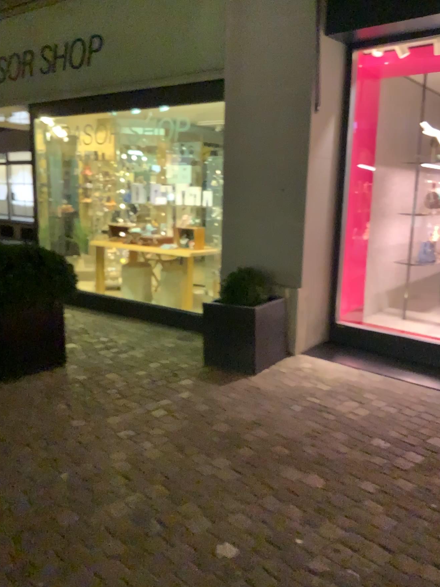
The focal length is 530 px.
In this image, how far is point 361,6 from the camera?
389 centimetres

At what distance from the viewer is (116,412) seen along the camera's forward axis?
335 cm

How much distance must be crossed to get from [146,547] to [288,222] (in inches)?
115

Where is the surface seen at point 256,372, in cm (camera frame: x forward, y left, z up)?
(407, -28, -60)

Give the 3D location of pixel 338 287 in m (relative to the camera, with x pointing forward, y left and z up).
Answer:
(4.83, -1.07, 0.05)

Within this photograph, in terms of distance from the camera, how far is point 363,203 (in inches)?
194

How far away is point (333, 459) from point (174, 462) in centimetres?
82

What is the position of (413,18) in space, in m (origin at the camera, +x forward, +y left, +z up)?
(3.68, -1.34, 1.91)

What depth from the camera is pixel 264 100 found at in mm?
4366

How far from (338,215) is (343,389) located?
1.77 m

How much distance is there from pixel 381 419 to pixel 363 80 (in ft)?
9.84

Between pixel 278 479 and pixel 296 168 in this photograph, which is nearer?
pixel 278 479

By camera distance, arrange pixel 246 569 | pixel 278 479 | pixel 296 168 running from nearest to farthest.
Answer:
pixel 246 569 < pixel 278 479 < pixel 296 168

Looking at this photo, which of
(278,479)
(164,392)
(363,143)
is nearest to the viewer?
(278,479)

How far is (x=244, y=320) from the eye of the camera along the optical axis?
4.06 metres

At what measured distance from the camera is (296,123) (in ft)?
13.9

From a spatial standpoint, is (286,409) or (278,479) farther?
(286,409)

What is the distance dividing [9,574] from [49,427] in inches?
47.7

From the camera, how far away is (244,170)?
4627mm

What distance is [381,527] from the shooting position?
224cm

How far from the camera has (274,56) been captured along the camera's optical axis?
4.26 m

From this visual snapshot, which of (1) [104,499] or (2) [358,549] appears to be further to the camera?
(1) [104,499]

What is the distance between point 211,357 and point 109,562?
7.28 feet
